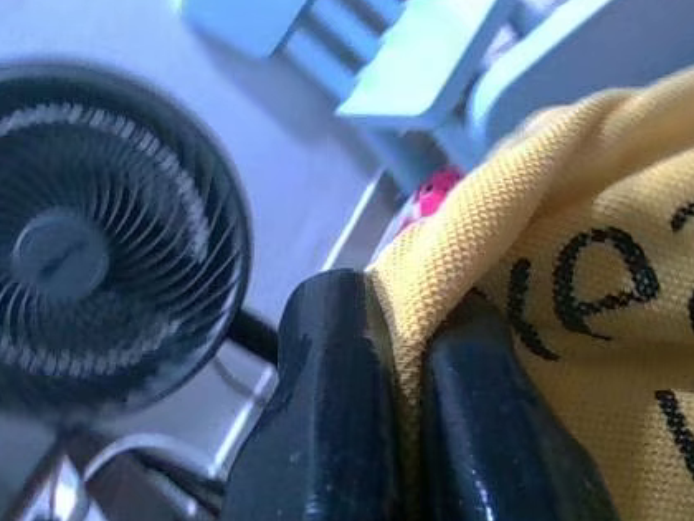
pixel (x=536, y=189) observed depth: 0.087 m.
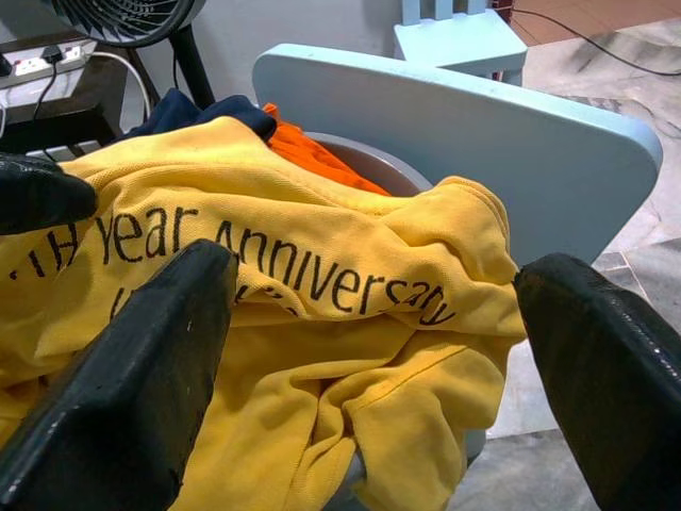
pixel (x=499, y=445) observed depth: 0.789 m.
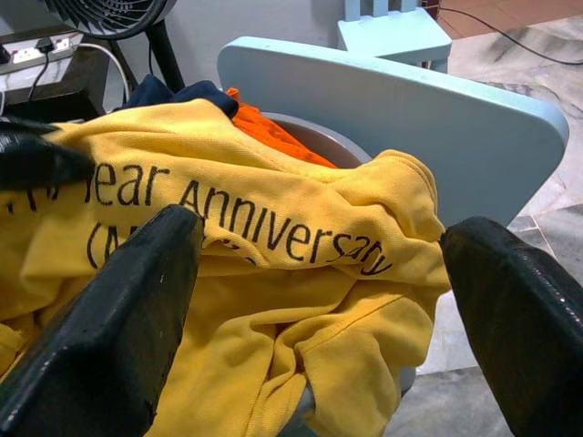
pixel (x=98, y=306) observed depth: 0.060 m.
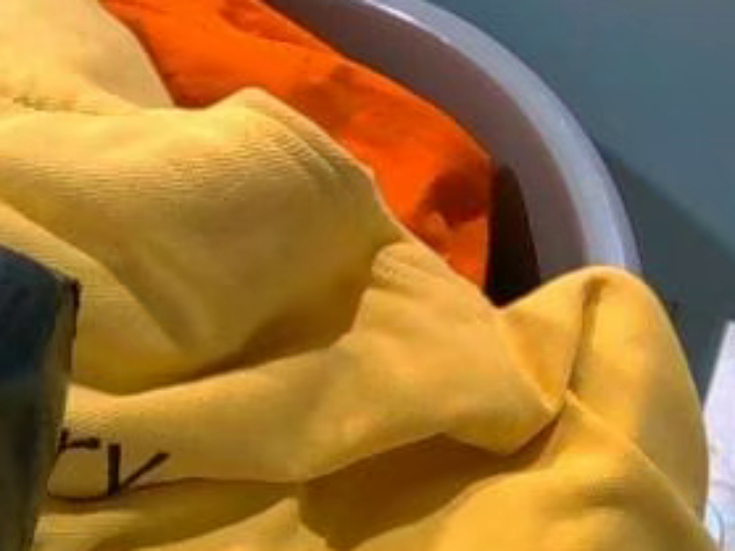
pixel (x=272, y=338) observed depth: 0.235 m.
